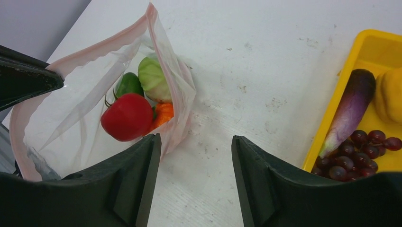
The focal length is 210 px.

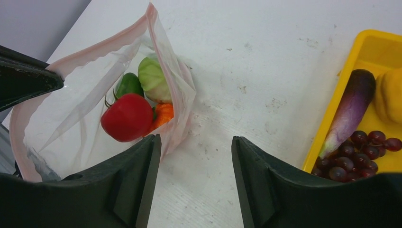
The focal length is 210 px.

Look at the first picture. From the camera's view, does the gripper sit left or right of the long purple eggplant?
left
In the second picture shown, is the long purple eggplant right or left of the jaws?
right
